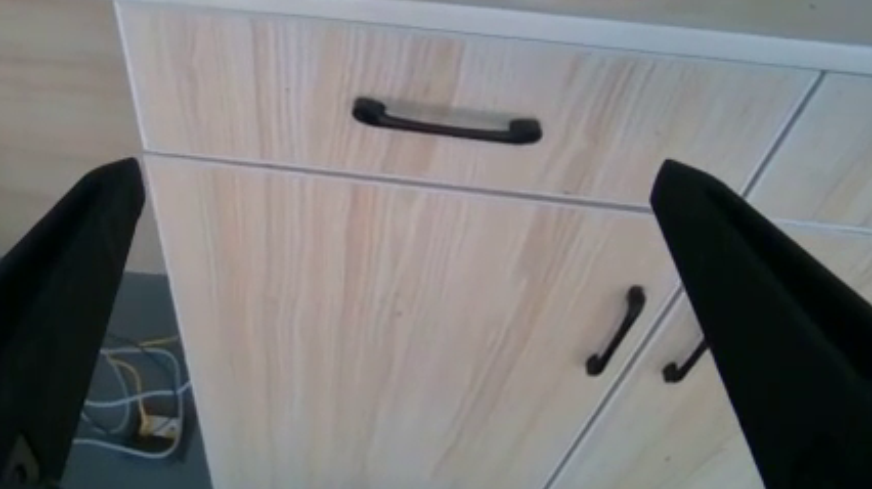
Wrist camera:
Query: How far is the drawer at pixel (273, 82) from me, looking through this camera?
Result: approx. 0.449 m
